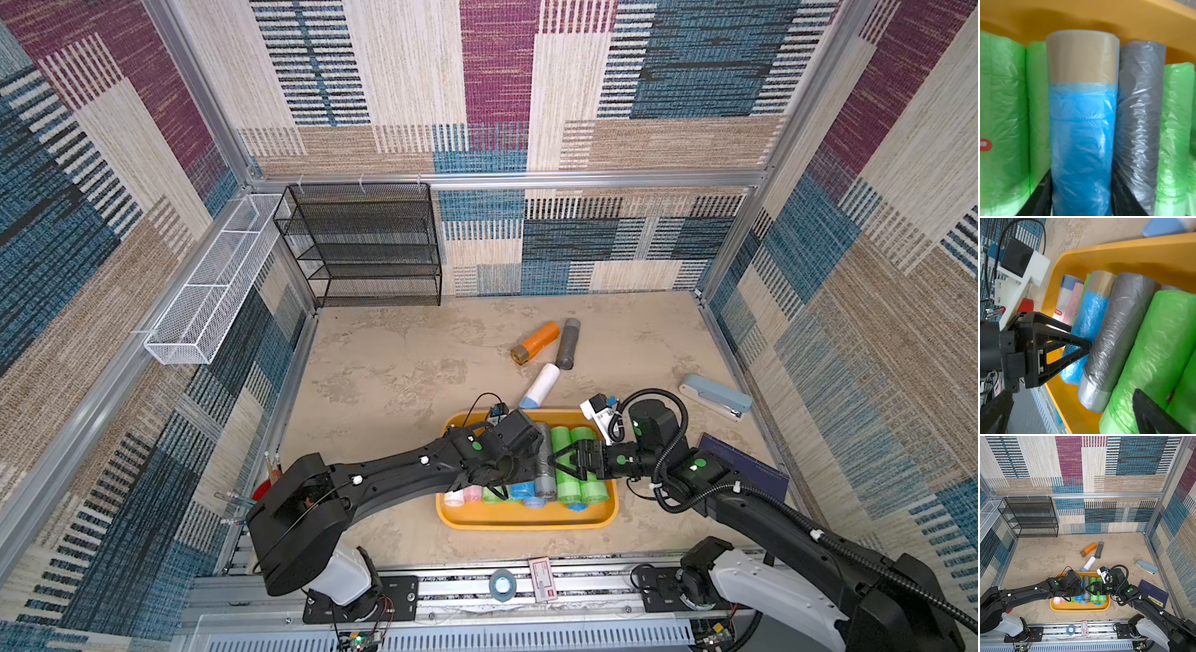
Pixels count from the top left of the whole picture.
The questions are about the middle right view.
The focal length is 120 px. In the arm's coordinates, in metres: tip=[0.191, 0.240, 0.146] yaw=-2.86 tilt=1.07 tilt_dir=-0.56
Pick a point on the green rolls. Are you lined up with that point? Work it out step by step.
Green rolls: at (1165, 348)
Where the gripper would land if lowered straight down: (1115, 385)
Gap right in the image: about 0.051 m
Gap up in the image: about 0.033 m
Image right, in the arm's axes = (cos(yaw), sin(yaw)) = (cos(-2.86), sin(-2.86)) = (-0.961, -0.278)
Image up, in the arm's axes = (-sin(yaw), cos(yaw)) = (0.278, -0.961)
Move = gap right * image right + gap up * image up = 0.051 * (-0.961, -0.278) + 0.033 * (0.278, -0.961) = (-0.040, -0.046) m
Goal = tip + move = (0.191, 0.240) + (-0.040, -0.046) = (0.151, 0.194) m
Distance to move = sqrt((-0.040)^2 + (-0.046)^2) = 0.061 m
Lined up (within 0.02 m)? 0.061 >= 0.02, so no
